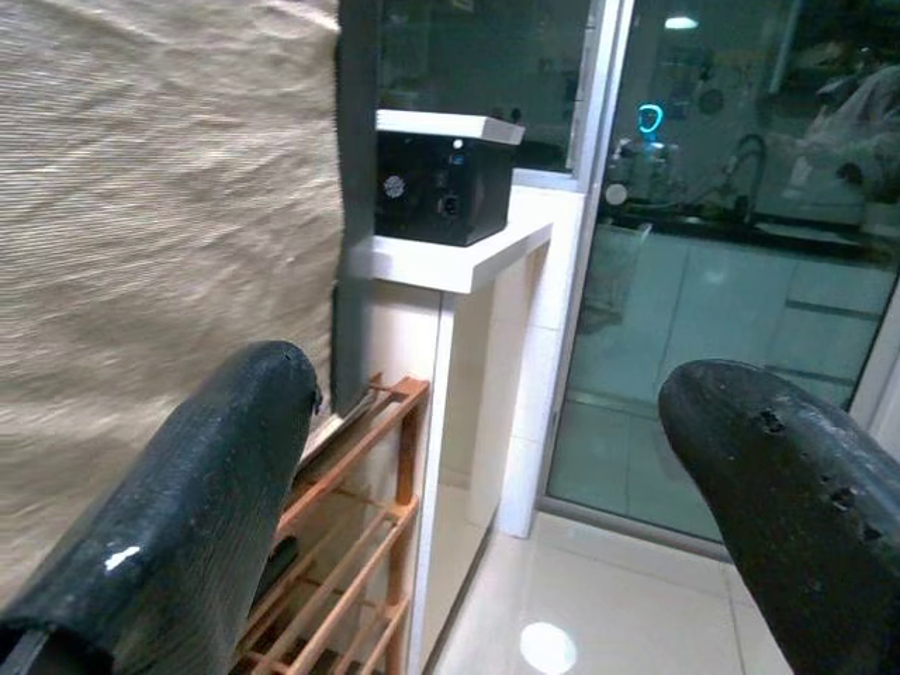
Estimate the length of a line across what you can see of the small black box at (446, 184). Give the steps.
Actual size ≈ 15.5 cm
Edge pixels: (442, 243), (451, 115)
Size in pixels = √((451 − 442)² + (243 − 115)²) = 128 px
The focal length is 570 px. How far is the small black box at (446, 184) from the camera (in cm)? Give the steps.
Distance from the camera = focal length × actual size / size in pixels = 570 × 15.5 / 128 = 69.0 cm
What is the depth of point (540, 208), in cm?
103.2
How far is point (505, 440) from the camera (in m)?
1.10
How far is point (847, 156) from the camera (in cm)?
104.2
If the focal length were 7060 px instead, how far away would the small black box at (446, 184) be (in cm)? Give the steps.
Distance from the camera = focal length × actual size / size in pixels = 7060 × 15.5 / 128 = 854.9 cm
